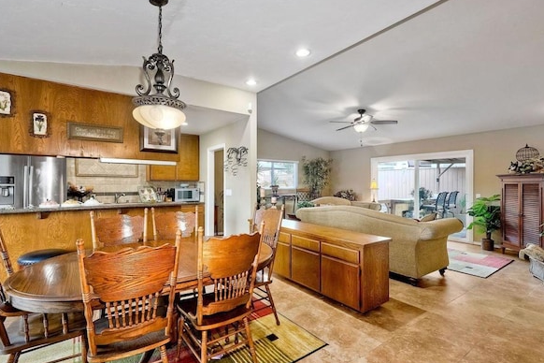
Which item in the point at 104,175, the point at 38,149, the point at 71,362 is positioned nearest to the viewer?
the point at 71,362

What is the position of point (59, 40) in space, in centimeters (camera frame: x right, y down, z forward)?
(-197, -130, 254)

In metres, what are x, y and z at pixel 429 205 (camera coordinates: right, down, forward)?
(4.32, 0.66, 7.49)

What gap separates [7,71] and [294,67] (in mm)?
3131

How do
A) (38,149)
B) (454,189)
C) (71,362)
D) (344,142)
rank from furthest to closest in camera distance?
(344,142), (454,189), (38,149), (71,362)

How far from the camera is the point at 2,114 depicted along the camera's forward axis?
2.93 meters

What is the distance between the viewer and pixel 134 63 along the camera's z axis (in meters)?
3.31

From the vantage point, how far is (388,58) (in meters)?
3.79

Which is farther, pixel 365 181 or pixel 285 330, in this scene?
pixel 365 181

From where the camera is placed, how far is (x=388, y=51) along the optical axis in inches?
143

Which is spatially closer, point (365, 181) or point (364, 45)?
point (364, 45)

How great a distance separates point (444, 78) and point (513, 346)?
3552mm

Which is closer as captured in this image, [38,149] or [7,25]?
[7,25]

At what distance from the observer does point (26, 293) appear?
1.43m

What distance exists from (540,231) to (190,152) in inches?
274

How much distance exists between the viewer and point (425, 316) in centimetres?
278

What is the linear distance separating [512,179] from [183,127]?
21.0ft

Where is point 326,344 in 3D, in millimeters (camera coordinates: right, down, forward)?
(461, 1380, 2283)

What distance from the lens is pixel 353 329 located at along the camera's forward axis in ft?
8.28

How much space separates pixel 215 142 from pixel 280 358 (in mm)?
4389

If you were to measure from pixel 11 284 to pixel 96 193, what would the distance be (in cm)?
390

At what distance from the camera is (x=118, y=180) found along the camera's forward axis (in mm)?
5345

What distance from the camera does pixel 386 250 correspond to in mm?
2937
